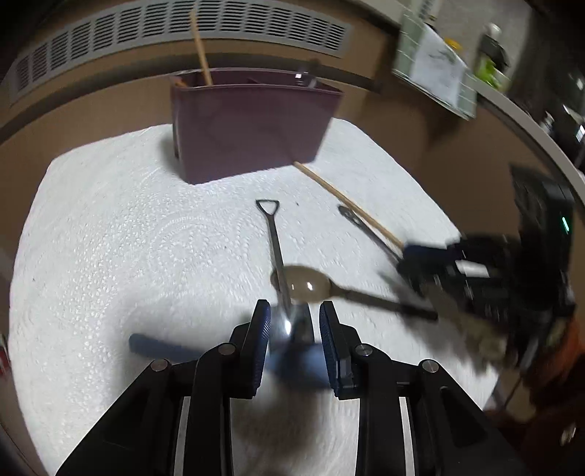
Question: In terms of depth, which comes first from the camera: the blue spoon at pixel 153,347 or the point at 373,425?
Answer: The point at 373,425 sits closer.

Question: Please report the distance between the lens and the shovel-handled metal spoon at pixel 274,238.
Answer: It's 19.1 cm away.

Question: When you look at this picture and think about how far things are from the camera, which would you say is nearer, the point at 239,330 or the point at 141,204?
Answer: The point at 239,330 is the nearer one.

